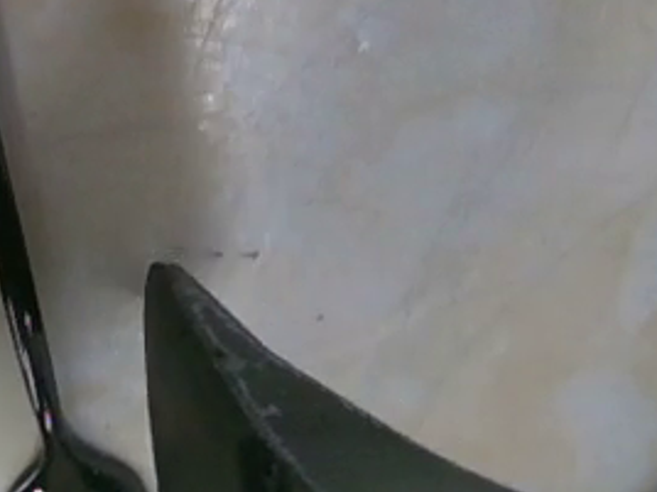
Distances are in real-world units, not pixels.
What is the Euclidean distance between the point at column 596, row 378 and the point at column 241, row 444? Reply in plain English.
About 4.1 in apart.
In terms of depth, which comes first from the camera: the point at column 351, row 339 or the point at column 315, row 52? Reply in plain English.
The point at column 315, row 52 is closer to the camera.
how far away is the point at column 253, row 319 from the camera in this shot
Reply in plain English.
6.3 in from the camera.
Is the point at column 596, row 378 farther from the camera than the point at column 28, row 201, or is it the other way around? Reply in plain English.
Looks like the point at column 596, row 378.
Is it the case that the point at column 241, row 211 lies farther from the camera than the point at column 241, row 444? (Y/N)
Y.
